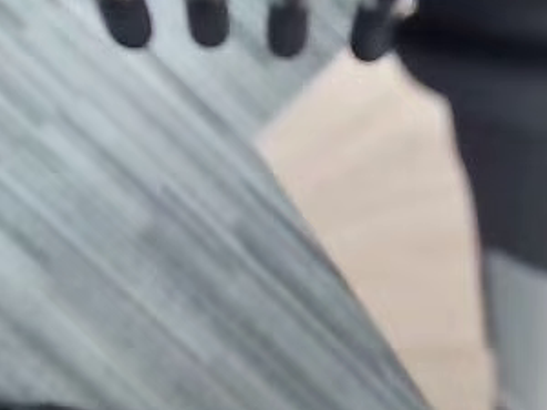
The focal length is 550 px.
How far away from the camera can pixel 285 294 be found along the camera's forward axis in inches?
25.74

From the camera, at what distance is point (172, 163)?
636mm

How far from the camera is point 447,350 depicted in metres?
0.555

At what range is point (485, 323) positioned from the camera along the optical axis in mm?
72

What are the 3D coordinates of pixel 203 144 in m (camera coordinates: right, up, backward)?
(-0.085, 0.074, -0.657)

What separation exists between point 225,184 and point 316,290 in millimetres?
167

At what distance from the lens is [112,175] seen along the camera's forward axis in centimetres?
60.6

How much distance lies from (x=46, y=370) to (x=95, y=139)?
0.781ft

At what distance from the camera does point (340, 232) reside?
0.580 meters

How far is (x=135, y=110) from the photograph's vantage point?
0.634 meters

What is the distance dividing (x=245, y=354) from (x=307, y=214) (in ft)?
0.548

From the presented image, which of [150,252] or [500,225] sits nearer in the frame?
[500,225]

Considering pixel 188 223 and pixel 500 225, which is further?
pixel 188 223

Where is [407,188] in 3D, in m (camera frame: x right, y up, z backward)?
(0.112, 0.015, -0.460)

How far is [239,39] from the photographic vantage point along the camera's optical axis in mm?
714

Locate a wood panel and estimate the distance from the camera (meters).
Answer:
(363, 199), 0.514 meters

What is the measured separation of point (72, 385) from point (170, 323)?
107mm

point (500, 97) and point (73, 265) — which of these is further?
point (73, 265)
